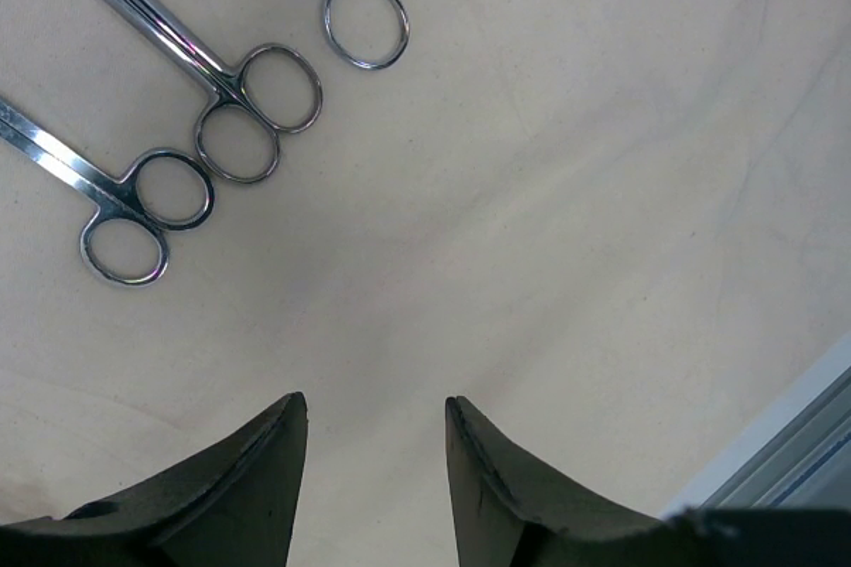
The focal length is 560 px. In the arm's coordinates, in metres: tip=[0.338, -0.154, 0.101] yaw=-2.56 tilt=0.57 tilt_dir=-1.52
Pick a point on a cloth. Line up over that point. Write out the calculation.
Cloth: pixel (570, 219)
Spot straight below the gripper: (322, 308)
Error right in the image: about 0.110 m
Error up in the image: about 0.029 m
Image right, in the arm's axes = (cos(yaw), sin(yaw)) = (cos(-2.56), sin(-2.56)) = (-0.836, -0.549)
Image up, in the arm's axes = (-sin(yaw), cos(yaw)) = (0.549, -0.836)
Move = error right * image right + error up * image up = 0.110 * (-0.836, -0.549) + 0.029 * (0.549, -0.836) = (-0.076, -0.085) m
New position = tip + move = (0.338, -0.154) + (-0.076, -0.085) = (0.262, -0.239) m
Distance to move = sqrt((-0.076)^2 + (-0.085)^2) = 0.114 m
Lined up to begin with (within 0.02 m)? 0.114 >= 0.02, so no
